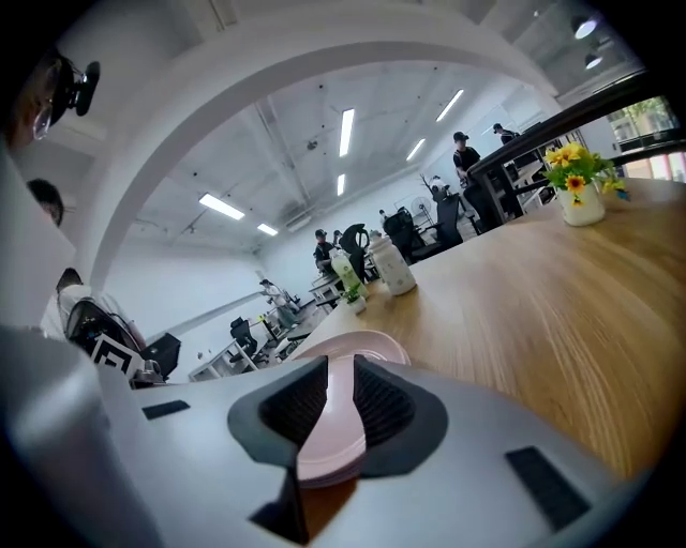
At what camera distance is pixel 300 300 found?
5.406 meters

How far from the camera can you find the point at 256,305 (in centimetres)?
442.5

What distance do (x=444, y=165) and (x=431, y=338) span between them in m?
6.433

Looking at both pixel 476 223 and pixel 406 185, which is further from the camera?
pixel 406 185

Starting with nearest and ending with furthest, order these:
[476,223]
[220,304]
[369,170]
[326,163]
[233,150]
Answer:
[476,223] < [233,150] < [220,304] < [326,163] < [369,170]

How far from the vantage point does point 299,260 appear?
5456 mm

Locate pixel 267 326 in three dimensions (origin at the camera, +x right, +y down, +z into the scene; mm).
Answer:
(-1830, 1221, 3656)

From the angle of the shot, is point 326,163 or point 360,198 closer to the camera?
point 326,163

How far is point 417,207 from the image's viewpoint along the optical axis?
545.2 centimetres

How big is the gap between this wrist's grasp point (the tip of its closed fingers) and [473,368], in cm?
16.3

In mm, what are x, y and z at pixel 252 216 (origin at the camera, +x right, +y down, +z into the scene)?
(-2502, -1684, 4011)

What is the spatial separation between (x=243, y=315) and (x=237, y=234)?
2.353 m

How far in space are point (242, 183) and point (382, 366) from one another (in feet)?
13.142

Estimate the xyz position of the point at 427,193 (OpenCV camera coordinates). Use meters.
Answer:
(3.265, -3.245, 5.414)

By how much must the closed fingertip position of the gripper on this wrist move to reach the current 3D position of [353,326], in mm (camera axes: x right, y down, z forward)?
(36, 84, 324)

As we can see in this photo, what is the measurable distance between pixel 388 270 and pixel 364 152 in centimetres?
568.0

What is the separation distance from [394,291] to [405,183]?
6.579m

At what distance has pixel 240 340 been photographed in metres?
2.865

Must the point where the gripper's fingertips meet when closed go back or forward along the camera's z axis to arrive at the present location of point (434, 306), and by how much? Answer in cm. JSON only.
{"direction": "forward", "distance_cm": 18.7}

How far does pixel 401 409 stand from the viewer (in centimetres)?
6.1

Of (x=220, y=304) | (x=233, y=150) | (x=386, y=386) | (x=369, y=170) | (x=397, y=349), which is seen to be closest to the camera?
(x=386, y=386)

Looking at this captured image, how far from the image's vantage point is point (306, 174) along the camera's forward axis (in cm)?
403.9

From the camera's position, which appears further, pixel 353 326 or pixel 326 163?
pixel 326 163

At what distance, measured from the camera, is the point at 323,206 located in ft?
17.859

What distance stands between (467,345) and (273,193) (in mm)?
4787

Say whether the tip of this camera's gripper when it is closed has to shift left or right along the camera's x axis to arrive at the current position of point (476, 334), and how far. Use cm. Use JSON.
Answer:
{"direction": "right", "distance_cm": 18.7}

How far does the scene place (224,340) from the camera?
8.892 ft
